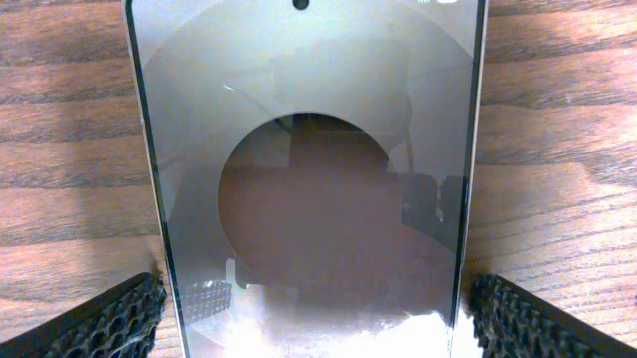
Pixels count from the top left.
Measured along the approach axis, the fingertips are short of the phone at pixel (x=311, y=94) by 11 mm.
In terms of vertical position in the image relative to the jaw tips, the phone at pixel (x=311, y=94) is further up.
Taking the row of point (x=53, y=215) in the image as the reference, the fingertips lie below it.
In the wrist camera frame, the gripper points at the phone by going up.
